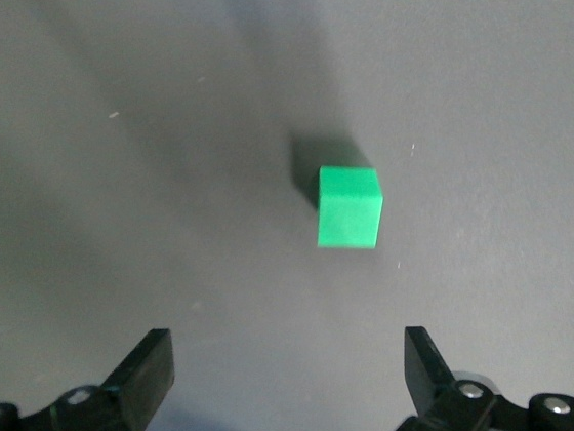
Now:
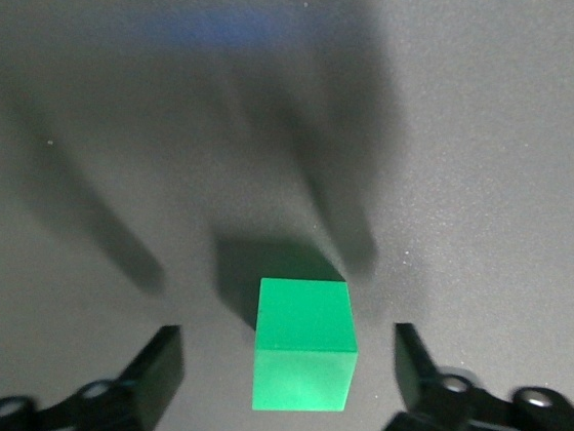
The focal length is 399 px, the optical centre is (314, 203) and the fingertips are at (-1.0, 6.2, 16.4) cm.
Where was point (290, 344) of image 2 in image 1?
[341, 195]
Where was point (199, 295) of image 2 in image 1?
[278, 183]
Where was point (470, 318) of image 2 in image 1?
[461, 197]
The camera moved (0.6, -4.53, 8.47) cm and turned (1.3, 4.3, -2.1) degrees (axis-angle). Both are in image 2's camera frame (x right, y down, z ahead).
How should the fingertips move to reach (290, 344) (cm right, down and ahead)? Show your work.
Same point in image 1: (341, 195)
Lens distortion: small
With the camera's turn undone = (341, 195) rotated by (-1.3, -4.3, 2.1) degrees = (311, 205)
Parallax in y = 205 - 344 = -139 px
Pixels from centre = 205 - 203 = 2 px
Depth = (focal length · move down - pixels from centre · move ahead) / parallax = (399 · (-4.53) - 2 · 8.47) / (-139) = (-1807.47 - 16.94) / (-139) = -1824.41 / (-139) = 13.1 cm
Right of the camera = (x - centre x) · depth / focal length = (290 - 314) · 13.1 / 399 = -0.8 cm
Down from the camera = (y - centre y) · depth / focal length = (344 - 203) · 13.1 / 399 = 4.6 cm
From the fingertips = (right, down, depth) - fingertips = (-0.8, 4.6, 13.1) - (-1.0, 6.2, 16.4) = (0.2, -1.6, -3.3) cm
Would the fingertips close on that exact spot? maybe
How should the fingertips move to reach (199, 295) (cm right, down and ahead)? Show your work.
Same point in image 1: (278, 183)
Lens distortion: small
With the camera's turn undone = (278, 183) rotated by (-1.3, -4.3, 2.1) degrees = (248, 190)
Parallax in y = 190 - 295 = -105 px
Pixels from centre = 190 - 203 = -13 px
Depth = (focal length · move down - pixels from centre · move ahead) / parallax = (399 · (-4.53) - (-13) · 8.47) / (-105) = (-1807.47 - (-110.11)) / (-105) = -1697.36 / (-105) = 16.2 cm
Right of the camera = (x - centre x) · depth / focal length = (199 - 314) · 16.2 / 399 = -4.7 cm
Down from the camera = (y - centre y) · depth / focal length = (295 - 203) · 16.2 / 399 = 3.7 cm
From the fingertips = (right, down, depth) - fingertips = (-4.7, 3.7, 16.2) - (-1.0, 6.2, 16.4) = (-3.7, -2.5, -0.2) cm
Would the fingertips close on that exact spot? no
